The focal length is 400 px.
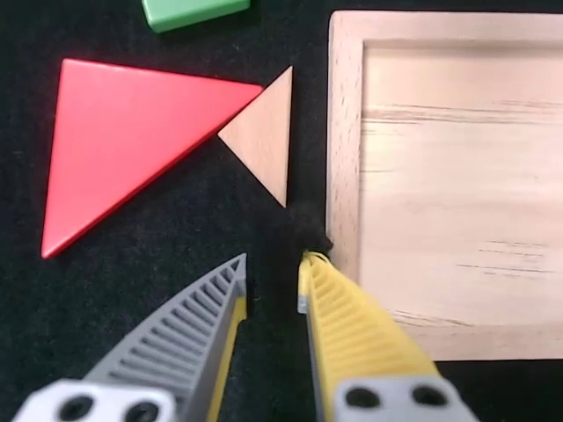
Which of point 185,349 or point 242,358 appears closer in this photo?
point 185,349

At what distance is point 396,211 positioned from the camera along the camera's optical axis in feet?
0.473

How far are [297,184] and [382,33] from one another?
59 mm

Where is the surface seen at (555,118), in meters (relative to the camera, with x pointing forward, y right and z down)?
(0.143, 0.101, -0.031)

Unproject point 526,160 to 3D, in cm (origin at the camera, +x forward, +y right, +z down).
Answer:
(14.3, 9.1, -1.6)

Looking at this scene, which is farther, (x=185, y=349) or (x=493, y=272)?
(x=493, y=272)

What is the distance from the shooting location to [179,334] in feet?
0.302

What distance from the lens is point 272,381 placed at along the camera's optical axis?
0.146 m

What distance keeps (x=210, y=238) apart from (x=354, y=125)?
65mm

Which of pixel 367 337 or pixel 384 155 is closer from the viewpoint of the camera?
pixel 367 337

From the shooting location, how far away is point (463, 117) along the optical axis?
143 mm

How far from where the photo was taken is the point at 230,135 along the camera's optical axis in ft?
0.442

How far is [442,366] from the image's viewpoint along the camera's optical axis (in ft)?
0.480

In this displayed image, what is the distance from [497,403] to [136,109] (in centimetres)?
16.6

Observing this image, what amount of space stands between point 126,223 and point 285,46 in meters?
0.084

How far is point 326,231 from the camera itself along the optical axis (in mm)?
145

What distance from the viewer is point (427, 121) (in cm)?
14.3

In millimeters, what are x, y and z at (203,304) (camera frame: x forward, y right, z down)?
(106, -18, 26)

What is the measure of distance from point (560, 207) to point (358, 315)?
0.318ft

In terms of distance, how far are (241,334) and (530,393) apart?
4.33 inches

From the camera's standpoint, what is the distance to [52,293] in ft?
0.469
